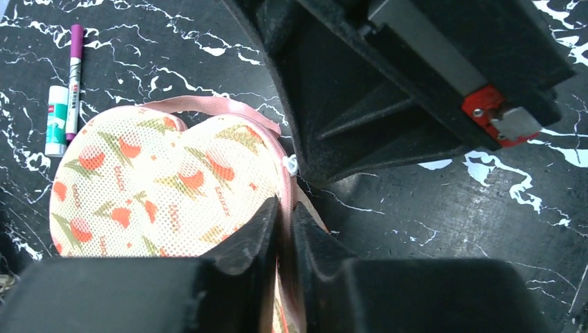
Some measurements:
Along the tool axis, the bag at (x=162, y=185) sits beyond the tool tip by 3.8 cm.
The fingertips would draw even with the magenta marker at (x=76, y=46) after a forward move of 25.6 cm.
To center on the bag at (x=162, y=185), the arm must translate left.
